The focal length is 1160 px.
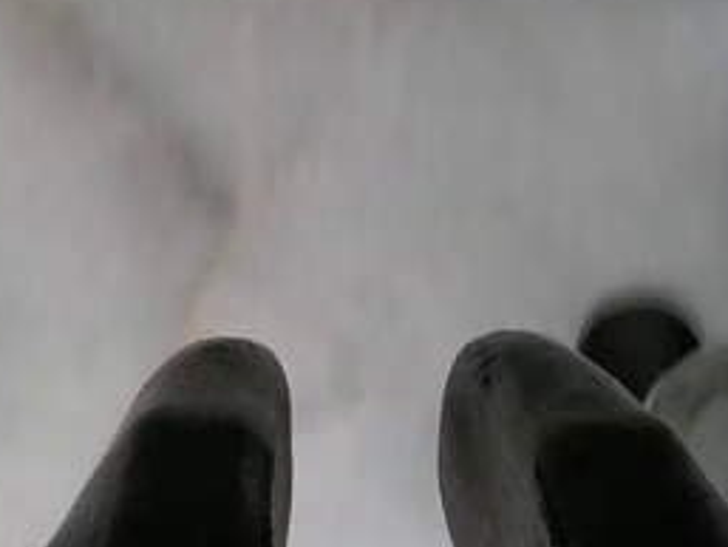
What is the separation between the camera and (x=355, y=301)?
0.675 meters

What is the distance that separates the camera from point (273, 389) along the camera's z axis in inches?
3.72

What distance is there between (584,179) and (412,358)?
13.9 centimetres

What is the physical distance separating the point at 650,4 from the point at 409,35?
0.435 feet

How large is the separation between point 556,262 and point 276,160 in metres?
0.171

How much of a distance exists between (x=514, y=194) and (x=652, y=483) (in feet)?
1.958

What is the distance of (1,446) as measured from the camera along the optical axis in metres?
0.707

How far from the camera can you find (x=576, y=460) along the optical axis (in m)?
0.074

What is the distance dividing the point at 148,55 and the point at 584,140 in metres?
0.259

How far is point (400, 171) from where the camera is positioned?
0.671 metres

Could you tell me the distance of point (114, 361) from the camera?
2.281 ft

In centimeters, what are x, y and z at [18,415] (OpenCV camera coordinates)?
(-21.3, 8.8, 70.5)

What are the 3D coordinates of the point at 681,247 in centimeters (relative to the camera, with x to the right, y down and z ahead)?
(17.3, -1.3, 65.0)

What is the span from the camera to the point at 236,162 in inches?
26.93

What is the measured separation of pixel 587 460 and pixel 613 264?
0.594 m

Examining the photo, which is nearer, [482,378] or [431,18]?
[482,378]

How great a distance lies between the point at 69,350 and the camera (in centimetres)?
70.0

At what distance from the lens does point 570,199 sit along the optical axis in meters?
0.658

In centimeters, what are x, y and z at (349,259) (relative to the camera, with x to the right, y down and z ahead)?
(-0.9, -0.8, 67.5)

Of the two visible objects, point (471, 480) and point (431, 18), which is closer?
point (471, 480)

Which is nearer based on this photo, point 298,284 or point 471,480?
point 471,480
